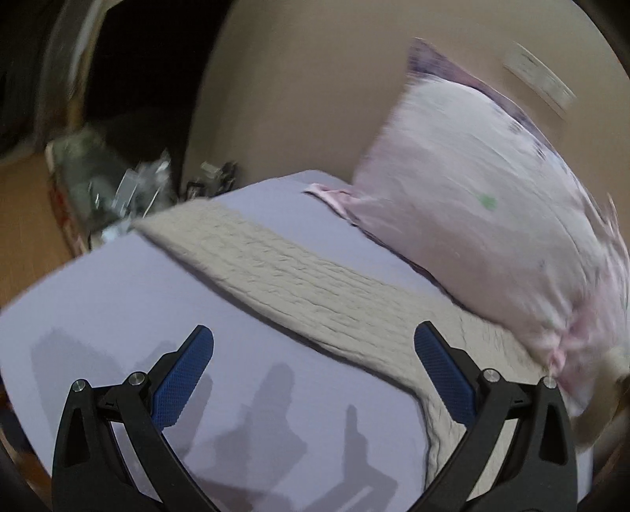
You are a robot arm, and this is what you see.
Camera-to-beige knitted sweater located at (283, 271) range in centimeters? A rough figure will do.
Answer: 22 centimeters
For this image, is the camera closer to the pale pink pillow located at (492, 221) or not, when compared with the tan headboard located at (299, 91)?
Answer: yes
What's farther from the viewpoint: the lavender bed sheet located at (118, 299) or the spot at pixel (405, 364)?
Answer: the spot at pixel (405, 364)
